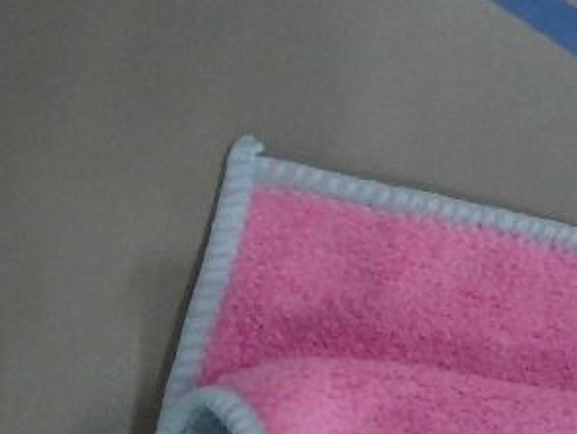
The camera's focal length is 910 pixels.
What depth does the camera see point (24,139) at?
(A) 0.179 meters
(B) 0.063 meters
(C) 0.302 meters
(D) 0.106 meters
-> A
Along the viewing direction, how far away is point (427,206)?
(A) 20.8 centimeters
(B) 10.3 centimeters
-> A
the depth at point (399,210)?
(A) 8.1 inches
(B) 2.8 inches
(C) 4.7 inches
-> A
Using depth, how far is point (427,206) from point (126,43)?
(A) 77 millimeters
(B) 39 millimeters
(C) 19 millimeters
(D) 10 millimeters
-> A
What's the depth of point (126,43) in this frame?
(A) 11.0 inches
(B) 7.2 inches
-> B
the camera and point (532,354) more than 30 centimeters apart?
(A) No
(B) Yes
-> A
